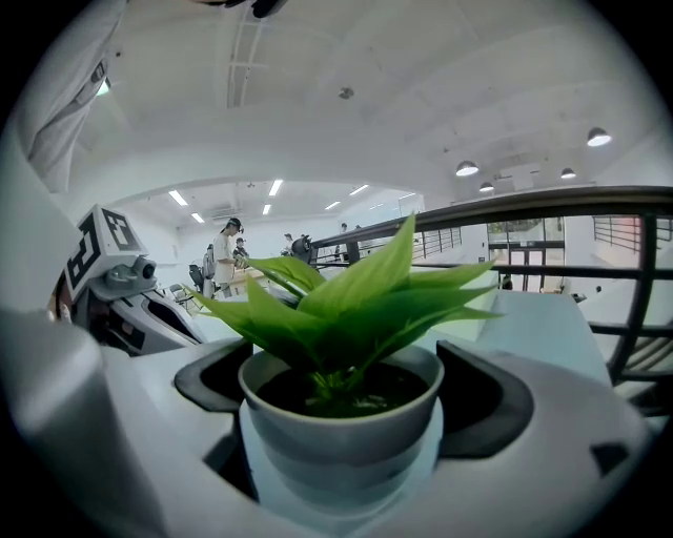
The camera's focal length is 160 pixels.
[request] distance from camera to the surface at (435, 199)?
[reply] Approximately 16.4 ft.
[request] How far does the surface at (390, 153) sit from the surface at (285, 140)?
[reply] Roughly 8.6 ft.
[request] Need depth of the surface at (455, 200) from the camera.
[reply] Roughly 19.1 ft from the viewpoint.
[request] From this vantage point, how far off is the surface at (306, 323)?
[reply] About 0.3 ft.
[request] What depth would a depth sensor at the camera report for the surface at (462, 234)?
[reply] The depth is 20.4 ft.
